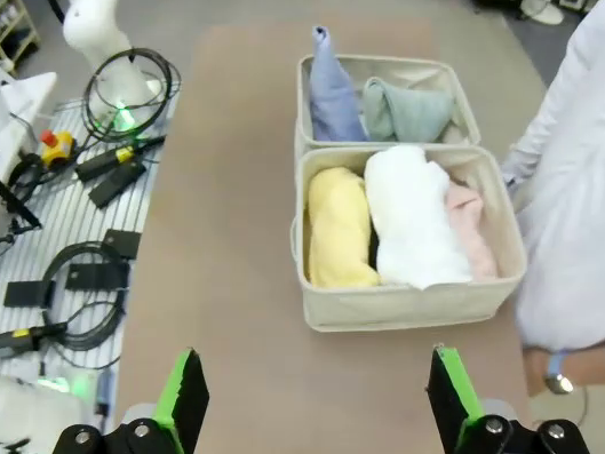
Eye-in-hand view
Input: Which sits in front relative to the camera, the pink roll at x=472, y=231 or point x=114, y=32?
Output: The pink roll at x=472, y=231.
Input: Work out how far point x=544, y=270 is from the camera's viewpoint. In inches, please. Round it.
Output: About 21 inches.
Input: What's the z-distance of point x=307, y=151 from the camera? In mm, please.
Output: About 591 millimetres.
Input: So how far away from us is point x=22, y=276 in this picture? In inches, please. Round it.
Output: About 32 inches.
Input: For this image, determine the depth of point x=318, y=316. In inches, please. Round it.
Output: About 21 inches.
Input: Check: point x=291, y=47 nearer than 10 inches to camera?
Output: No.
